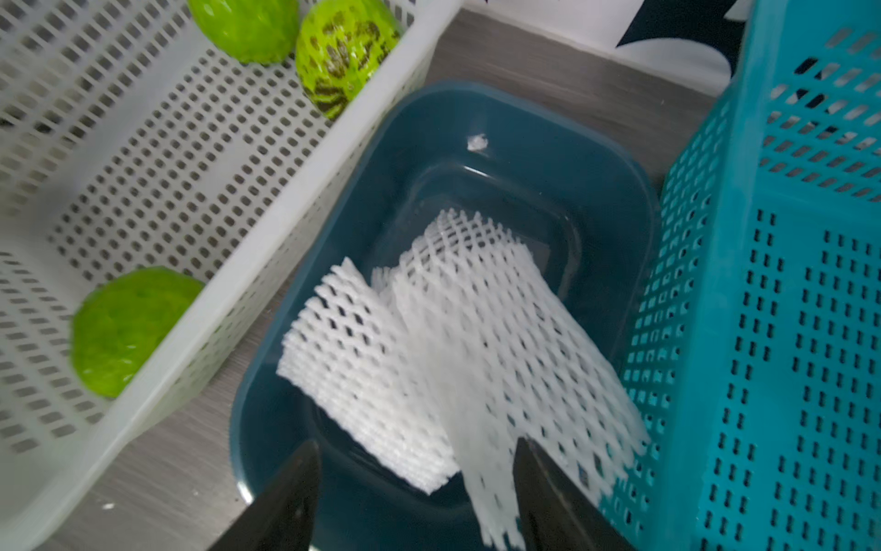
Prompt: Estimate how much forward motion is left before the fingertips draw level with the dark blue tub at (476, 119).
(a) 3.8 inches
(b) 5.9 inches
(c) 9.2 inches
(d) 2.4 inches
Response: (b) 5.9 inches

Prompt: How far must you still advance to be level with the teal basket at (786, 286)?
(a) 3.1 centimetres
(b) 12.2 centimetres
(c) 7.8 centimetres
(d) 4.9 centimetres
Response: (b) 12.2 centimetres

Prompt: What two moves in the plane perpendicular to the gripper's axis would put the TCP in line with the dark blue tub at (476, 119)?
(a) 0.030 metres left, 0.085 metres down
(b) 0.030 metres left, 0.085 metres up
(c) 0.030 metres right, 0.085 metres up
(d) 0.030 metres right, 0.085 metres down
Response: (c) 0.030 metres right, 0.085 metres up

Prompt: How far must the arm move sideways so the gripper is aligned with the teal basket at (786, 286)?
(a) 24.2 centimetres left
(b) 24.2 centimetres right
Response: (b) 24.2 centimetres right

